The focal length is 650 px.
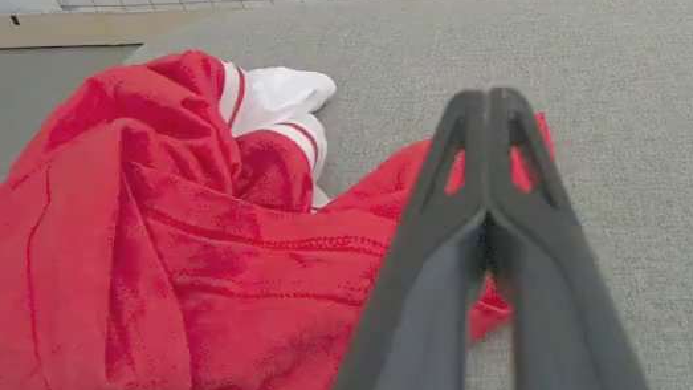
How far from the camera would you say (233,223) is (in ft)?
0.787

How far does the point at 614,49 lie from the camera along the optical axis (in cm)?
35.1

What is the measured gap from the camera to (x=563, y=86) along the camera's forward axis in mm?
336

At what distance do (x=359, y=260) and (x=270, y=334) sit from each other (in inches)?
1.47

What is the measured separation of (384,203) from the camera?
0.259 metres

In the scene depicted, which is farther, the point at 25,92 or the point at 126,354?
the point at 25,92

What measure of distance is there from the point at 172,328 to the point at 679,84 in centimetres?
26.6

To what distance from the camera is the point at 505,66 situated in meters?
0.360

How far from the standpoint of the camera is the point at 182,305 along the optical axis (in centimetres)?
23.2

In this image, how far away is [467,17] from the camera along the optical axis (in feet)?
1.350

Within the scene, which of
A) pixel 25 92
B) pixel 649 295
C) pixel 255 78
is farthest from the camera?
pixel 25 92

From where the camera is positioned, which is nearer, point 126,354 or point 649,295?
point 126,354

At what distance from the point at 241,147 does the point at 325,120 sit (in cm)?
9.5

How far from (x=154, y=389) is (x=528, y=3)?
32.2cm

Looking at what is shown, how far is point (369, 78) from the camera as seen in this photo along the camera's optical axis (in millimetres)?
381

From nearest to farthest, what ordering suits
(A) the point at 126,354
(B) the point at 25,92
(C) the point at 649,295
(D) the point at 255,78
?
(A) the point at 126,354 < (C) the point at 649,295 < (D) the point at 255,78 < (B) the point at 25,92

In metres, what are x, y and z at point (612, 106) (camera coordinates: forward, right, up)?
(0.315, 0.136, 0.043)

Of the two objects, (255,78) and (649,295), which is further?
(255,78)

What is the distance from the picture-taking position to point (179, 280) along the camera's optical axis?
0.227 metres

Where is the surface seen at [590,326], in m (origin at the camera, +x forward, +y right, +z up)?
(0.066, 0.025, -0.013)

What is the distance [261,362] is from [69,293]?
0.202ft

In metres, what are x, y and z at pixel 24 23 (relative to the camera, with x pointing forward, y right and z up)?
(1.196, -0.559, 0.303)

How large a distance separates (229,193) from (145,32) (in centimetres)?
98.3
